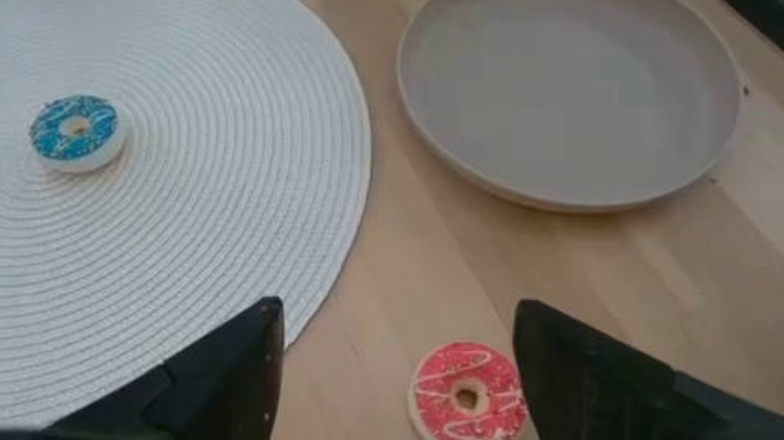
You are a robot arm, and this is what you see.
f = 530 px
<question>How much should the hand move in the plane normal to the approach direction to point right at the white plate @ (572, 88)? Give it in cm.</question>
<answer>right 11.7 and up 3.3</answer>
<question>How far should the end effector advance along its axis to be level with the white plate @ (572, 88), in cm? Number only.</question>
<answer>22.8</answer>
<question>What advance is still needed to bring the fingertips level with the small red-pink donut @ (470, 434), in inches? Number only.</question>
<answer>3.0</answer>
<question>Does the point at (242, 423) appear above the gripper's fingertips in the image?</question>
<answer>no</answer>
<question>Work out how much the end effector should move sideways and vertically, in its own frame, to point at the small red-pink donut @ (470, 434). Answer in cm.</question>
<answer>right 3.6 and down 8.9</answer>
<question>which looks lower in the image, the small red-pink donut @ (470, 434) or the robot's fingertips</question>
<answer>the small red-pink donut @ (470, 434)</answer>
